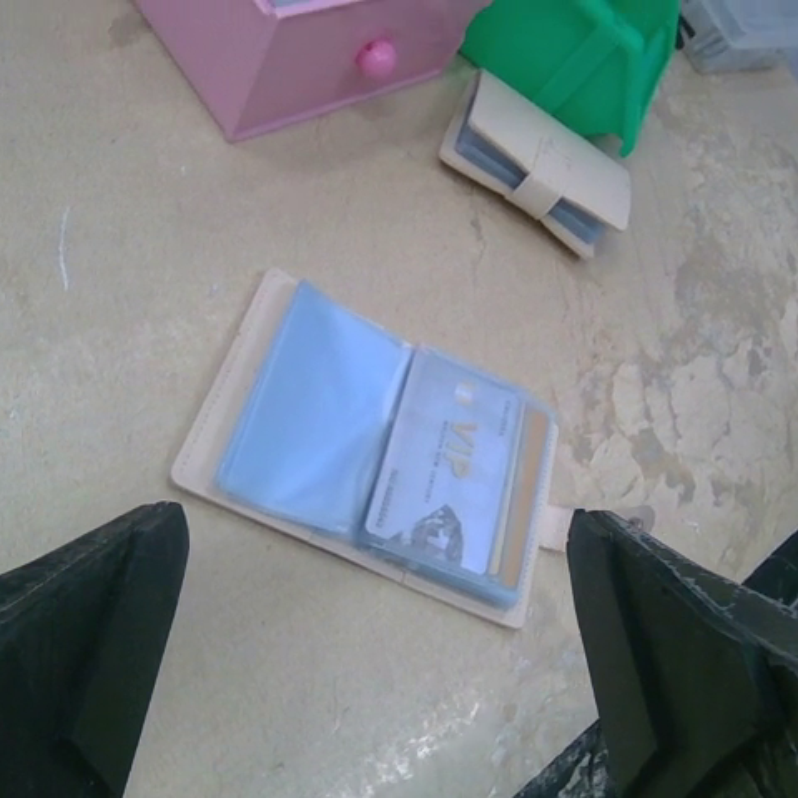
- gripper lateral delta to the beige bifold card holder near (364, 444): left 0.012 m
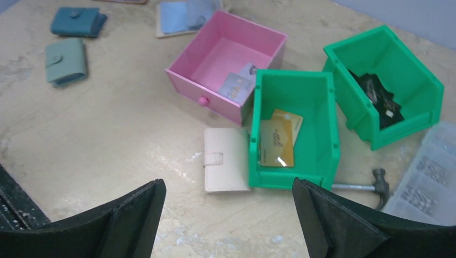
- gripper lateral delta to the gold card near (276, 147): right 0.081 m
